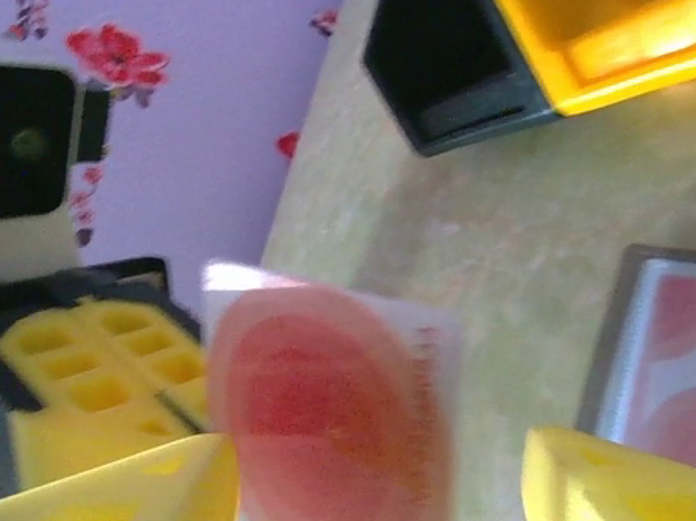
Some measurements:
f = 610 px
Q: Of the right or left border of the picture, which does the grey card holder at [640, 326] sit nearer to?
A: right
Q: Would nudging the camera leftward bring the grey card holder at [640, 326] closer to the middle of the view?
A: no
